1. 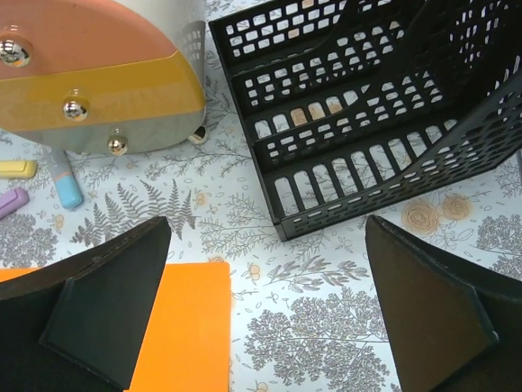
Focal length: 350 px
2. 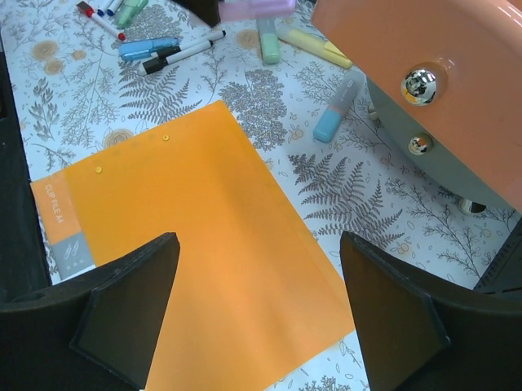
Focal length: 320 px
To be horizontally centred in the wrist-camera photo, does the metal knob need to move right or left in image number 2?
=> Left.
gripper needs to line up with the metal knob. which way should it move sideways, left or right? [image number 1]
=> Left.
